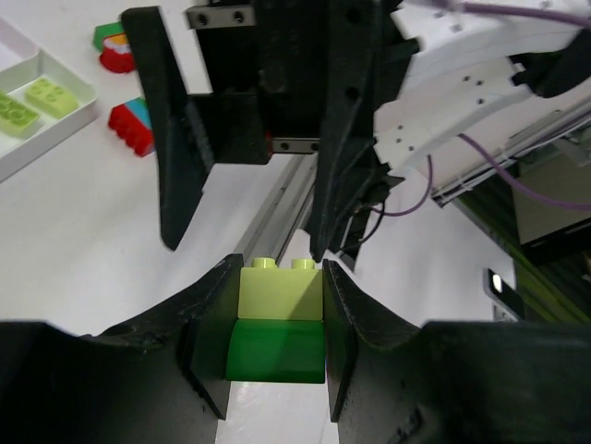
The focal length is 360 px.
**Could you tell me whether the green brick seen at [270, 351] would fit into a gap 4 centimetres wide?**
Yes.

**Sanity check: how long is the green brick seen at [270, 351] really in centimetres? Just the number.**
3.1

**The green brick seen at [270, 351] and the tray: which is further from the camera?**
tray

